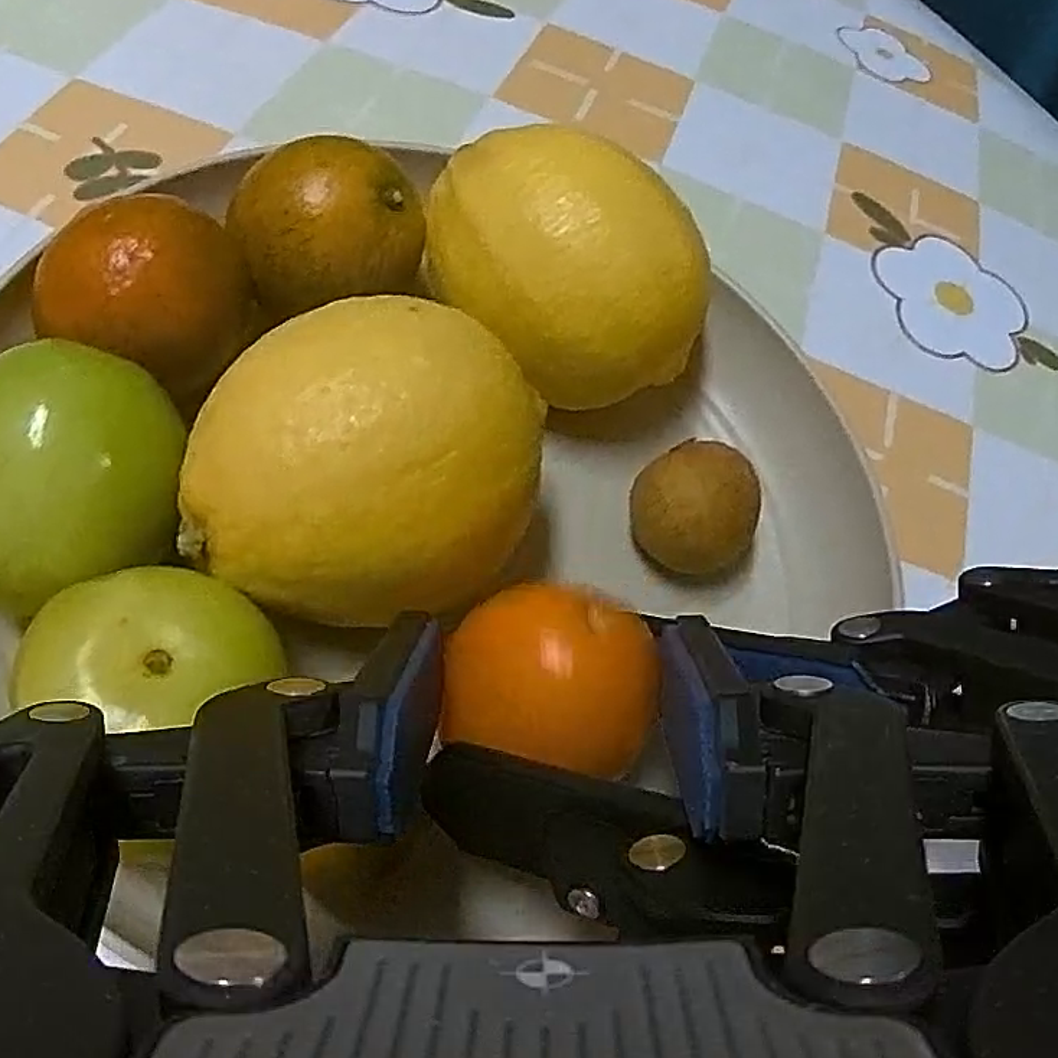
Give a pixel on a small orange, and its distance along the optical axis in millimetres. -> (552, 681), 155 mm
how wide would u say the small brown fruit near (696, 508) is
(in millimetres) No need to be exact. -> approximately 27 mm
Find a beige plate. Give the pixel, then the depth in millimetres. -> (789, 469), 240 mm
